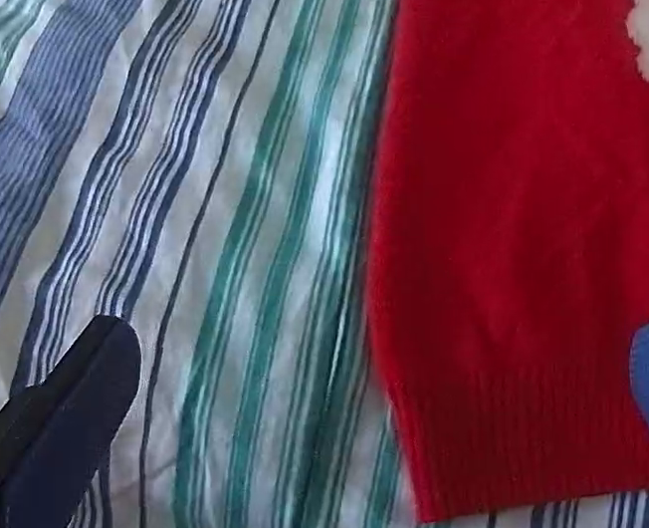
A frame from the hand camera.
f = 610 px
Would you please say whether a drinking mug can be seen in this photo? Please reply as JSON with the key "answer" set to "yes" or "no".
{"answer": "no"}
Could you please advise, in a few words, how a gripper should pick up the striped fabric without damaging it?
Pinch gently and lift slowly.
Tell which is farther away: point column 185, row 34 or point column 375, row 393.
point column 185, row 34
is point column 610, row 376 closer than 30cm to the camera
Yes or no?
Yes
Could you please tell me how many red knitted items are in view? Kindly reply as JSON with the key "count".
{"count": 1}
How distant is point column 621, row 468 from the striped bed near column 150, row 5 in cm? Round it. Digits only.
29
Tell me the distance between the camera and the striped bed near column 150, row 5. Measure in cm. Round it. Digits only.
29
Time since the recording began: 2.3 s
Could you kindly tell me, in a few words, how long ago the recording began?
2.3 s ago
